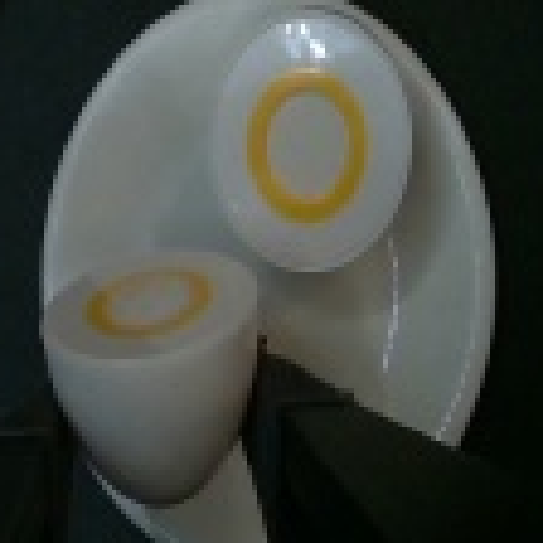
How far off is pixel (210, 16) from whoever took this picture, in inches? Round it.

7

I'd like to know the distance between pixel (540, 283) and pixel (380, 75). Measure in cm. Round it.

6

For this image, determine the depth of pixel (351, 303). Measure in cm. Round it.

18

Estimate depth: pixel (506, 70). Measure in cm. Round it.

19

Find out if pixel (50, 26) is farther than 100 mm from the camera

yep

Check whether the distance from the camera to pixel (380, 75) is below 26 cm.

yep

